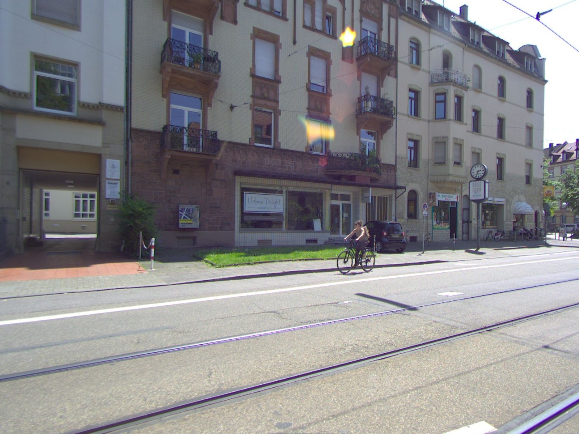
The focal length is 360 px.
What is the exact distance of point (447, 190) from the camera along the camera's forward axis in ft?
88.0

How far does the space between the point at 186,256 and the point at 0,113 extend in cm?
823

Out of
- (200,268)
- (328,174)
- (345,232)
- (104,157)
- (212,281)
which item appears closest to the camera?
(212,281)

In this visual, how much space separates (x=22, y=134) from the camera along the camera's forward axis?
1358 cm

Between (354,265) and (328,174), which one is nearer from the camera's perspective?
(354,265)

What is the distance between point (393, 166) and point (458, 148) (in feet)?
20.1

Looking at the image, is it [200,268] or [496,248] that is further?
[496,248]

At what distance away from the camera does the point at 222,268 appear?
35.7 feet

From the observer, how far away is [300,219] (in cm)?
2340

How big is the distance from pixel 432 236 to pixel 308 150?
11930mm

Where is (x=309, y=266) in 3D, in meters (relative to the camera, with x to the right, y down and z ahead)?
(0.66, 1.56, 11.78)

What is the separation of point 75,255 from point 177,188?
5169 mm

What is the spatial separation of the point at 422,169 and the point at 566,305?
20.2m

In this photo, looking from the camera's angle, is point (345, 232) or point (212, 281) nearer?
point (212, 281)

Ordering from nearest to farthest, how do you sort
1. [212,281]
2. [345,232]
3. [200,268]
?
[212,281], [200,268], [345,232]

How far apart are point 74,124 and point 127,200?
149 inches

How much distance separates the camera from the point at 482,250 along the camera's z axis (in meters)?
19.5

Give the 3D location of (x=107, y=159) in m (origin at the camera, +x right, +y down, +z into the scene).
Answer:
(-7.44, -2.28, 15.00)

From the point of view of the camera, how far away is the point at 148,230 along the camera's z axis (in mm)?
13128

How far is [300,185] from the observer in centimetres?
2012

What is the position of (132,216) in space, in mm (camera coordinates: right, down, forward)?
(-5665, -10, 13194)

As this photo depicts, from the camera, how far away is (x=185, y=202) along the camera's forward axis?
1682 centimetres

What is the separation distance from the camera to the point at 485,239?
27.2 meters
